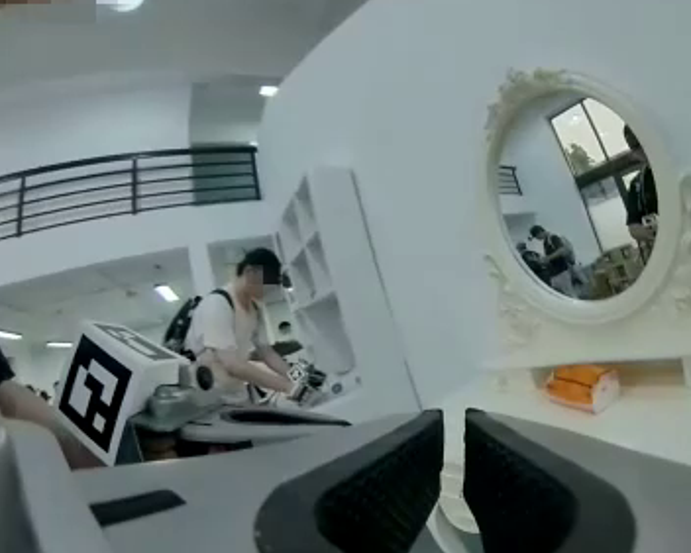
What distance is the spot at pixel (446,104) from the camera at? Around 35.6 inches
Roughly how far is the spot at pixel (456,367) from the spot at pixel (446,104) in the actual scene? Around 39.8 inches
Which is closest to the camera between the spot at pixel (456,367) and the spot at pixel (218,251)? The spot at pixel (456,367)
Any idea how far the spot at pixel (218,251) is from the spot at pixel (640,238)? Around 149.3 inches
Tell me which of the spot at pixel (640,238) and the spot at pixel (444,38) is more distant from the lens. The spot at pixel (444,38)
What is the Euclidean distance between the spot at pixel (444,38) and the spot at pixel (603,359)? Around 45.2 inches
